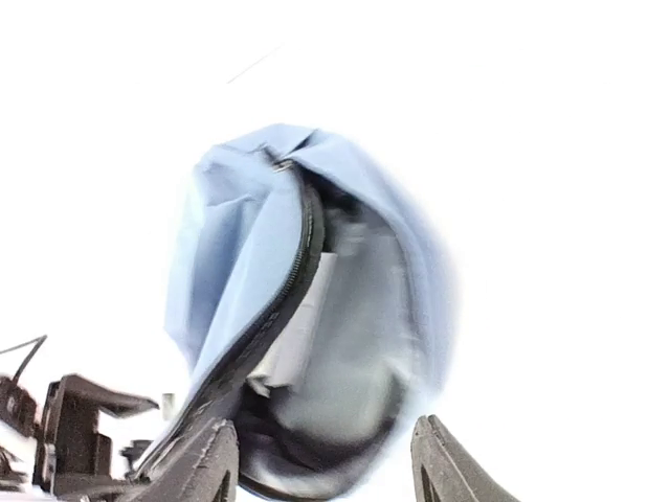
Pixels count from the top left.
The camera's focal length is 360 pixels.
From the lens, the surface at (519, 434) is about 19.3 centimetres away.
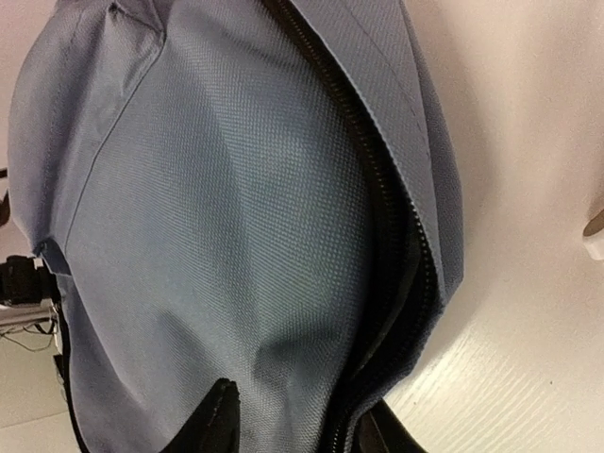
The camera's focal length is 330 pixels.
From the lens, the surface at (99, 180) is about 18.5 centimetres away.
